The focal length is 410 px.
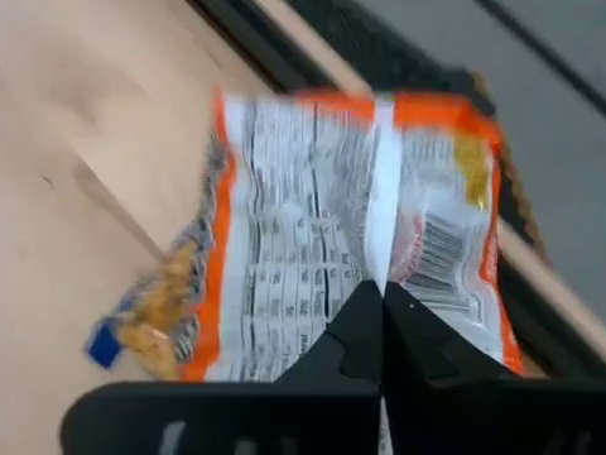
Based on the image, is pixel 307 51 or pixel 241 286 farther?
pixel 307 51

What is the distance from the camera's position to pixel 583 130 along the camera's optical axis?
1098mm

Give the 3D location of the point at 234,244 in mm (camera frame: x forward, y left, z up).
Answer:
(125, 20, -5)

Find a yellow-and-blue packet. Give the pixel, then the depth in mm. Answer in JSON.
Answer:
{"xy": [148, 317], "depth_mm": 150}

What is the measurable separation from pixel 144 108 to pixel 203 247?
0.125m

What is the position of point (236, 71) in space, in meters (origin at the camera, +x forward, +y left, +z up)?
(0.231, 0.036, 0.087)

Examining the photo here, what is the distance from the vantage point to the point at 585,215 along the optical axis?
1002 millimetres

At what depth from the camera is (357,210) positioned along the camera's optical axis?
4.86 inches

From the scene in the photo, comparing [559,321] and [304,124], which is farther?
[559,321]

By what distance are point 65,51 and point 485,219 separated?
0.225 m

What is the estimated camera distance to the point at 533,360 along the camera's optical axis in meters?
0.191

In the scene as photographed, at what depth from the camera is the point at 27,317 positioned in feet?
0.592

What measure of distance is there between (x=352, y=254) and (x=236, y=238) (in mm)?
35

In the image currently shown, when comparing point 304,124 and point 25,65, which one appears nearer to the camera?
point 304,124

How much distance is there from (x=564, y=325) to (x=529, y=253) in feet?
0.120

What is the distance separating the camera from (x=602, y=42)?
1222 mm

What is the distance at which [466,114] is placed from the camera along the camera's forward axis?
0.143 metres

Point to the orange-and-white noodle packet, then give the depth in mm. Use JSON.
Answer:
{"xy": [356, 240], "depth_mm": 120}

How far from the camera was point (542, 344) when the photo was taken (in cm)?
18.3
